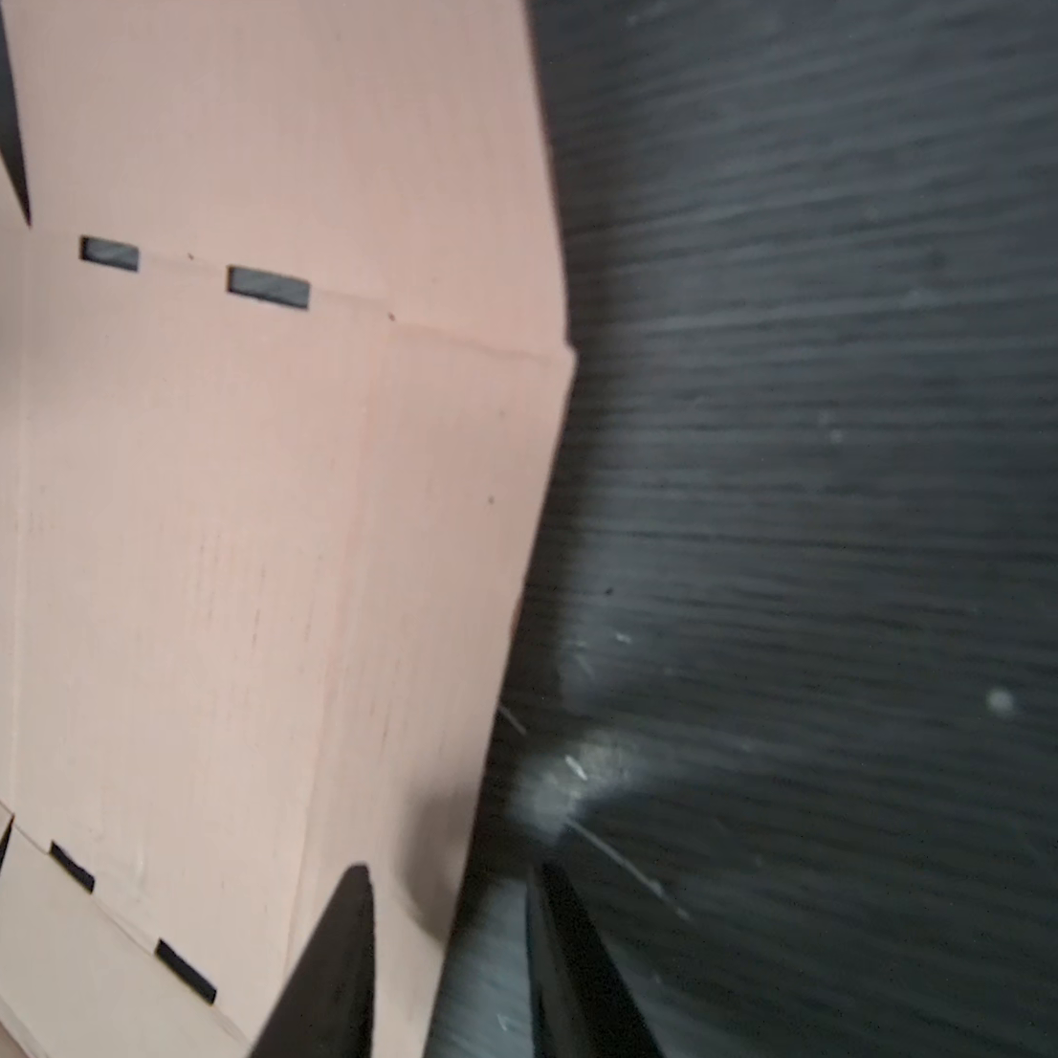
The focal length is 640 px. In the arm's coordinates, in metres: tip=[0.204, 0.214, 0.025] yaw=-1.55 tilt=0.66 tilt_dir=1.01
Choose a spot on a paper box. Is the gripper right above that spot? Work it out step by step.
Paper box: at (147, 437)
Going straight down, the gripper lands at: (489, 848)
Offset right in the image ≈ -0.070 m
Offset up in the image ≈ 0.062 m
Image right, in the arm's axes = (cos(yaw), sin(yaw)) = (cos(-1.55), sin(-1.55)) = (0.021, -1.000)
Image up, in the arm's axes = (-sin(yaw), cos(yaw)) = (1.000, 0.021)
Move = offset right × image right + offset up × image up = -0.070 × (0.021, -1.000) + 0.062 × (1.000, 0.021) = (0.061, 0.071) m
Goal = tip + move = (0.204, 0.214) + (0.061, 0.071) = (0.265, 0.285) m
Distance to move = √(0.061² + 0.071²) = 0.094 m
Lined up (within 0.02 m)? 0.094 ≥ 0.02, so no
